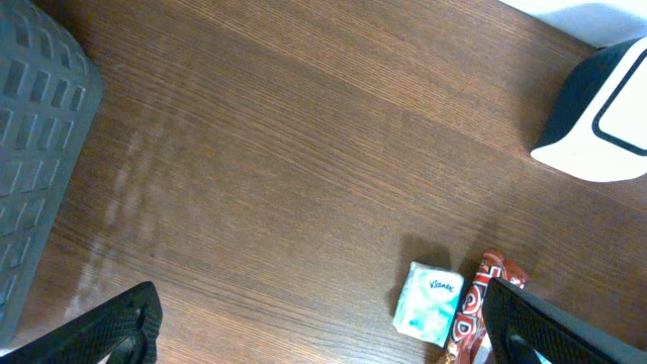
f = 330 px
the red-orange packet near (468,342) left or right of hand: right
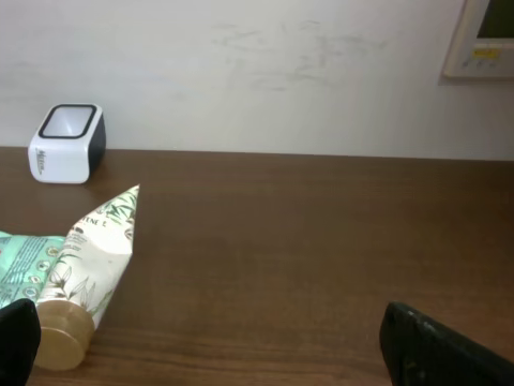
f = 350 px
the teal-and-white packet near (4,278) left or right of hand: left
